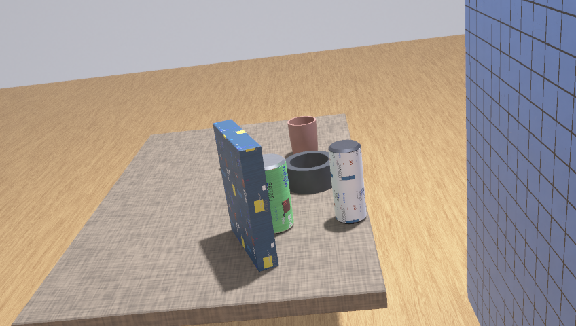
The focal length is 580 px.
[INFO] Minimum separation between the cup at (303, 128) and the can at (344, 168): 10.5 inches
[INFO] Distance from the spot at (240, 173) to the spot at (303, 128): 16.9 inches
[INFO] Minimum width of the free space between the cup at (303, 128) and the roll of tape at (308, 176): 2.8 inches
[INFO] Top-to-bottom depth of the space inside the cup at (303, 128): 3.1 inches
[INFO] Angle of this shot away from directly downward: 68°
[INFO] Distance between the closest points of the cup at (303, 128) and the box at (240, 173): 11.4 inches
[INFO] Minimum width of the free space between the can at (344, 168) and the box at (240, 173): 5.2 inches
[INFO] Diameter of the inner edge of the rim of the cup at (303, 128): 2.2 inches
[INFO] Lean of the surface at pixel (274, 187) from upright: 0°
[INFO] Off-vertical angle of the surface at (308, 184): 0°
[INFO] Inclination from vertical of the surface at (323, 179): 0°
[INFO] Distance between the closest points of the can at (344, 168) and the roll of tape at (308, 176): 3.9 inches
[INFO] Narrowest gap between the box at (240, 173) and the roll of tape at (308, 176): 5.4 inches
